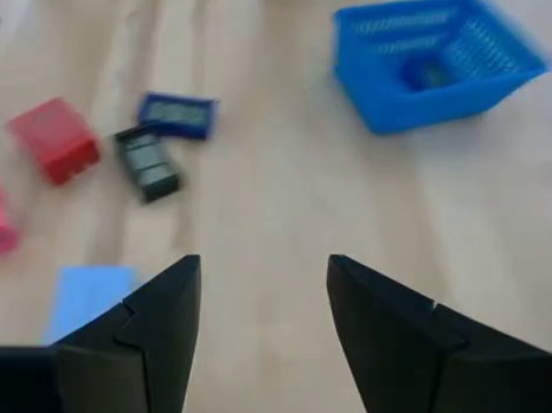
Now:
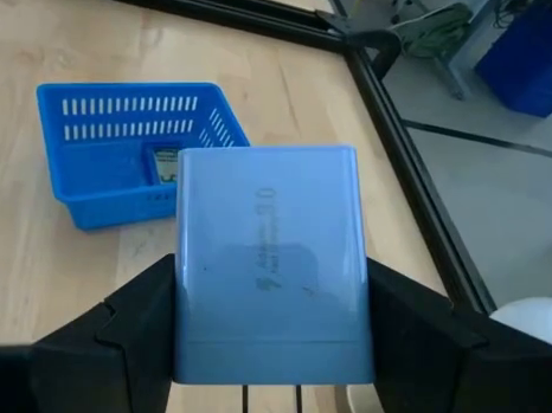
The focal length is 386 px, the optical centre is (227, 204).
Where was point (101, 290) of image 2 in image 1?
[410, 180]
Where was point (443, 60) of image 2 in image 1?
out of view
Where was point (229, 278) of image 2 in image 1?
out of view
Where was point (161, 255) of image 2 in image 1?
[447, 153]
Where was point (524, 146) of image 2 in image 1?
out of view
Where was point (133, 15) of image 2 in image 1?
out of view
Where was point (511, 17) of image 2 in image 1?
out of view
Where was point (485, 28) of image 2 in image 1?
out of view
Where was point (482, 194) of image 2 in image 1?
out of view
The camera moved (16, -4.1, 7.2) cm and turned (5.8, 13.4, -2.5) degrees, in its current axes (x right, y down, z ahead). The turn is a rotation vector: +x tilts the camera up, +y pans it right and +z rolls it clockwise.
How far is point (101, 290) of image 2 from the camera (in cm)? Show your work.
In image 1: (410, 180)
Lens distortion: small
With the camera's turn undone = (410, 180) rotated by (-5.8, -13.4, 2.5) degrees = (309, 225)
Disparity in x = 309 - 101 = 208 px
Pixels from centre = 309 - 227 = 82 px
Depth = (focal length · move right - pixels from centre · move ahead) / disparity = (386 · 16 - 82 · 7.2) / 208 = (6176 - 590.4) / 208 = 5585.6 / 208 = 26.9 cm
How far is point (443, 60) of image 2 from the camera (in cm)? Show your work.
In image 1: out of view, so can't triangulate
Depth by eye ≈ 249.6 cm
